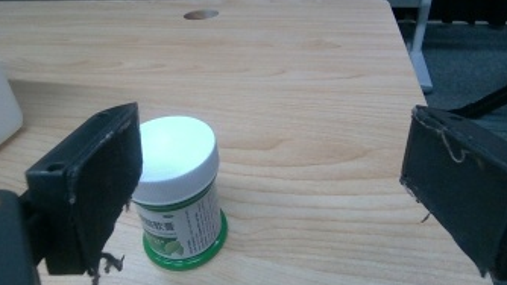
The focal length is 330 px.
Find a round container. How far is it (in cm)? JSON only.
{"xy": [179, 212], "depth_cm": 12.5}
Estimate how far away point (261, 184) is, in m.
0.18
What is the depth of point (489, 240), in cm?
6.6
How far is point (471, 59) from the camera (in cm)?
164.7
